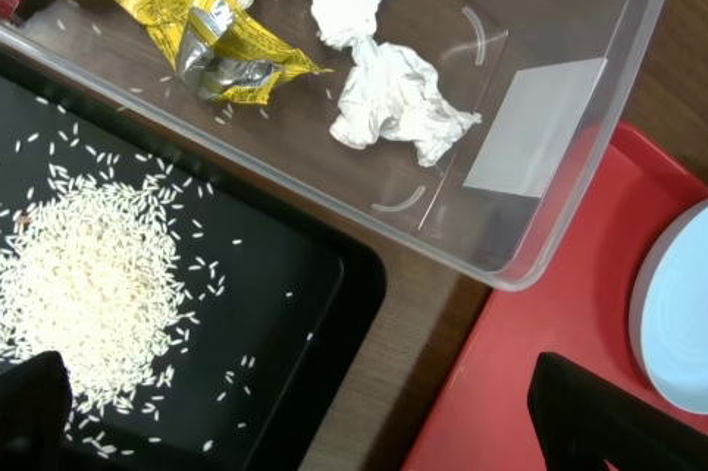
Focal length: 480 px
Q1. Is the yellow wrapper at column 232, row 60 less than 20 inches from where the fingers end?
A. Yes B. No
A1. A

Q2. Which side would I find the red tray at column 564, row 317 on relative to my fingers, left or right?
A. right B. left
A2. A

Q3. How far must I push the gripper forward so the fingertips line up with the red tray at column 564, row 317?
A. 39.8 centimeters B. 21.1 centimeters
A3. B

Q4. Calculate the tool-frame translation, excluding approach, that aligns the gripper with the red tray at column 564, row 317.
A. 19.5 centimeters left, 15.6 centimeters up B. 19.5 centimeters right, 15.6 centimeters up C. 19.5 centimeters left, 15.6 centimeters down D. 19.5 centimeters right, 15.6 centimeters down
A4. D

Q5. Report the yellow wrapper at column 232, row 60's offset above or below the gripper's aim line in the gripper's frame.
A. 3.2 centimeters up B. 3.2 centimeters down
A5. A

